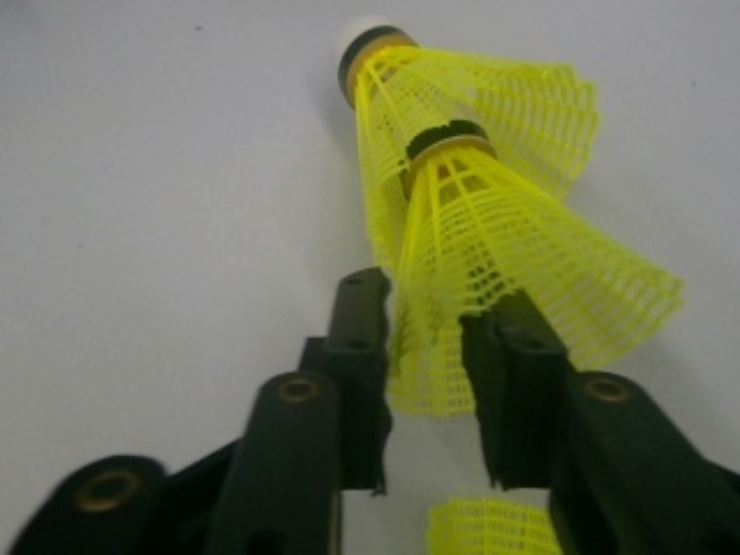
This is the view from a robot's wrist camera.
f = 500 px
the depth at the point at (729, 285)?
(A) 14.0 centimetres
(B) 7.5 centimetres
(A) 14.0 centimetres
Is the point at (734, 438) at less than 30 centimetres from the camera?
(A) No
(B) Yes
(B) Yes
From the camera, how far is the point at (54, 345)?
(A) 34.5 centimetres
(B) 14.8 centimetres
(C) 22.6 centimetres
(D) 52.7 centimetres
(B) 14.8 centimetres
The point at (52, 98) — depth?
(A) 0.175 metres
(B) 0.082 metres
(A) 0.175 metres
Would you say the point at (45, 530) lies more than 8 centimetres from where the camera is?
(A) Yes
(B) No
(B) No
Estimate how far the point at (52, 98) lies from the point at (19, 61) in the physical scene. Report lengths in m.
0.022 metres
